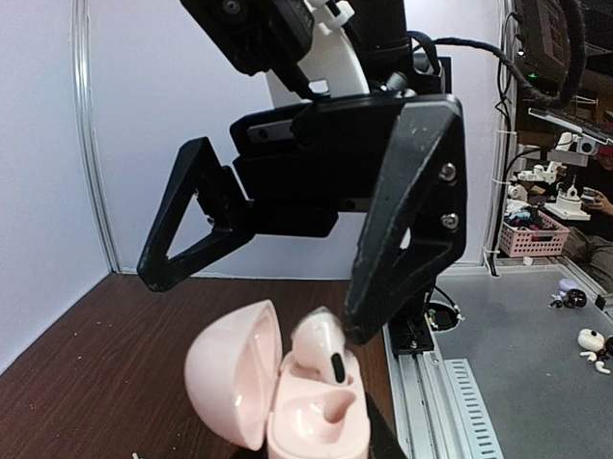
How far off is the surface at (158,108) from whoever took this picture? (in cm)
=> 68.3
Quick one: depth of the surface at (132,189)? (in cm)
=> 76.4
If you measured straight from the surface at (454,267) to the surface at (206,143) with a ruler, what would you get? (in cm)
=> 71.3
what depth is the surface at (523,186) at
(in cm)
=> 101.6
The surface at (311,21) closer than the surface at (206,143)?
=> Yes
